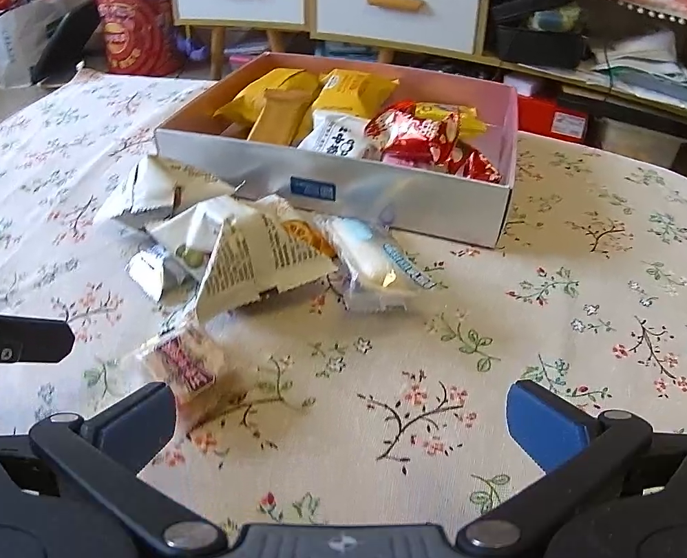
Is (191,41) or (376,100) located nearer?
(376,100)

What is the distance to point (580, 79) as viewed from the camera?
3.049ft

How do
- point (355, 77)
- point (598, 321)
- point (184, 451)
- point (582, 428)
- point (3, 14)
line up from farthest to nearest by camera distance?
point (3, 14), point (355, 77), point (598, 321), point (184, 451), point (582, 428)

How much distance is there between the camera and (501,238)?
334 millimetres

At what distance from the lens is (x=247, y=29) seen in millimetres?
1181

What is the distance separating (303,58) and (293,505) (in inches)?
16.22

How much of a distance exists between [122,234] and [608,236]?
13.77 inches

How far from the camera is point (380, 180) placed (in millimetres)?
314

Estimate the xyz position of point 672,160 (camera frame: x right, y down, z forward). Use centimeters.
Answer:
(78.0, -27.6, 101.1)

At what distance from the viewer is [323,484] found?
20.4 centimetres

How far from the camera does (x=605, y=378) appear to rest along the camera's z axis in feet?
0.813

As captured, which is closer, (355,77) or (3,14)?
(355,77)

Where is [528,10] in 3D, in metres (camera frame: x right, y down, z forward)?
(0.374, -0.539, 0.884)

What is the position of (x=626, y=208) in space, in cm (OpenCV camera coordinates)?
(23.0, -5.6, 36.9)

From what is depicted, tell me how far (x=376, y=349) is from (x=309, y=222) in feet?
0.367

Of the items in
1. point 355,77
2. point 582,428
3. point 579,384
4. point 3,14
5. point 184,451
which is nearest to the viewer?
point 582,428

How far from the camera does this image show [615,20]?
35.29 inches

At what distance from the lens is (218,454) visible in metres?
0.212

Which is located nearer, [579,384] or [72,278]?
[579,384]

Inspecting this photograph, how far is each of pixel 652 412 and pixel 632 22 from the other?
1.030m

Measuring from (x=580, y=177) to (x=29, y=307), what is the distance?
0.432m

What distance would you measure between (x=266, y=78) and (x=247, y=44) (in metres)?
0.921

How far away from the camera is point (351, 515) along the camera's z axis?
0.194 metres
